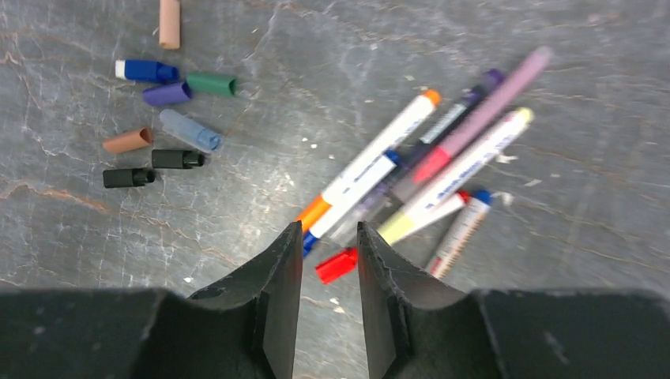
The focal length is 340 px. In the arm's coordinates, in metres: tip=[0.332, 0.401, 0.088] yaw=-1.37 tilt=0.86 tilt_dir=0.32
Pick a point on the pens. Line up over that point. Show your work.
Pens: at (427, 162)
Going straight down, the gripper lands at: (344, 213)
Error right in the picture ≈ 0.050 m
Error up in the picture ≈ 0.032 m
Picture right, in the arm's axes = (cos(yaw), sin(yaw)) = (cos(-1.37), sin(-1.37)) = (0.199, -0.980)
Picture up, in the arm's axes = (-sin(yaw), cos(yaw)) = (0.980, 0.199)
Move = error right × picture right + error up × picture up = 0.050 × (0.199, -0.980) + 0.032 × (0.980, 0.199) = (0.041, -0.043) m
New position = tip + move = (0.332, 0.401) + (0.041, -0.043) = (0.373, 0.358) m
Length of the move = √(0.041² + (-0.043)²) = 0.059 m
Lined up already (within 0.02 m)? 0.059 ≥ 0.02, so no
